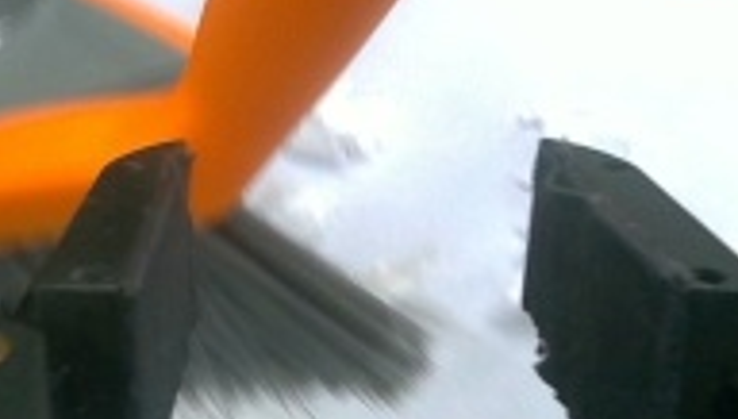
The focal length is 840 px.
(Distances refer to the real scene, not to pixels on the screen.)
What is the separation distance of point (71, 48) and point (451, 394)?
31.5cm

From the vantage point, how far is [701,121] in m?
0.326

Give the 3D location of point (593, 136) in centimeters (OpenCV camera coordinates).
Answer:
(8.6, -2.9, 33.2)

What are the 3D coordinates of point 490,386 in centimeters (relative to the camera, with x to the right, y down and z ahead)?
(3.6, 5.4, 26.4)

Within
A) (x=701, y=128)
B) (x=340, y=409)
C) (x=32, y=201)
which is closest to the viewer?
(x=32, y=201)

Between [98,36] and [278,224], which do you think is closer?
[278,224]

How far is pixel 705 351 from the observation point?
0.247 feet

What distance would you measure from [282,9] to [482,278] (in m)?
0.199

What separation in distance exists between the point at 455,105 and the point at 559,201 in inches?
10.59

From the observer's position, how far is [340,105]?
372mm

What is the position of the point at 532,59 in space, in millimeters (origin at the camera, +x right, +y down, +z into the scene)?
(71, -66, 373)

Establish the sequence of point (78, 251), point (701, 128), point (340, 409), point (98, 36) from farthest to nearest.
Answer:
point (98, 36)
point (701, 128)
point (340, 409)
point (78, 251)

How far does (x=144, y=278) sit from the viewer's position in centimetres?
7.2

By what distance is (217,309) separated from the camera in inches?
11.98

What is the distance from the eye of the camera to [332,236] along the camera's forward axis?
1.055 ft

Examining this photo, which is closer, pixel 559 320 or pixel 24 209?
pixel 559 320

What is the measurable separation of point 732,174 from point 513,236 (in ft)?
0.258

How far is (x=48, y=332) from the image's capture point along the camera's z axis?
69 mm

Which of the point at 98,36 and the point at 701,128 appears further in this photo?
the point at 98,36

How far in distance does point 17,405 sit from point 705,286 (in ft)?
0.184

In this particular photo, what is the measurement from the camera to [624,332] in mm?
83

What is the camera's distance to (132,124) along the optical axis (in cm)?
15.0
